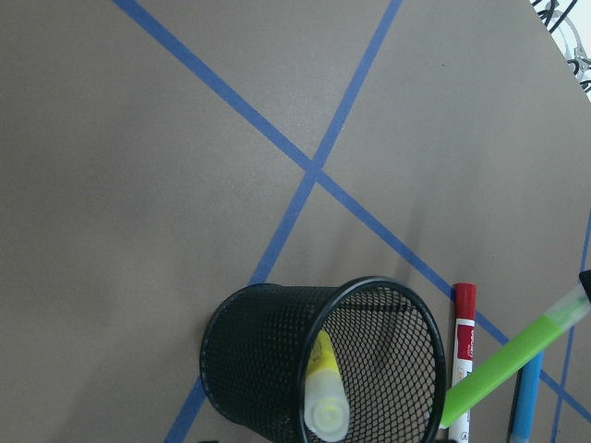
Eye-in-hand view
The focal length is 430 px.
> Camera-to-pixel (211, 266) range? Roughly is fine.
about 10 inches
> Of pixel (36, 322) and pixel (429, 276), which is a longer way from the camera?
pixel (429, 276)
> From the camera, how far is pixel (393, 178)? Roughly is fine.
about 14 inches
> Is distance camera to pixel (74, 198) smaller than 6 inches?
no
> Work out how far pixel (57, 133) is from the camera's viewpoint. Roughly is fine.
about 8 inches
